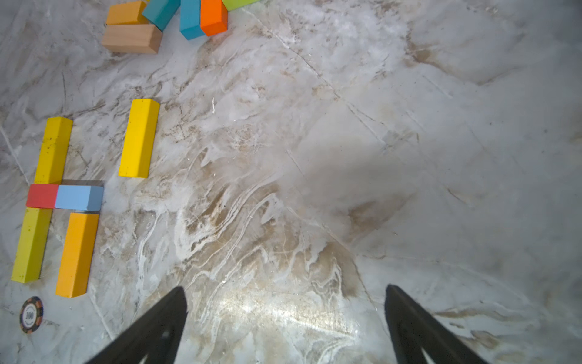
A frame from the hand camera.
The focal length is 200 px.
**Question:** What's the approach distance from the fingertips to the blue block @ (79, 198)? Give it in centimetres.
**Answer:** 15.2 cm more.

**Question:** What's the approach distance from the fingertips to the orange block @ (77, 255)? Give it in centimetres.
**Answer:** 11.4 cm more.

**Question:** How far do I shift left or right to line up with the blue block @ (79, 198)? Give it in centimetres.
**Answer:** Something like 25.8 cm left.

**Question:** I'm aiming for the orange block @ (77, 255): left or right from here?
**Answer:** That's left.

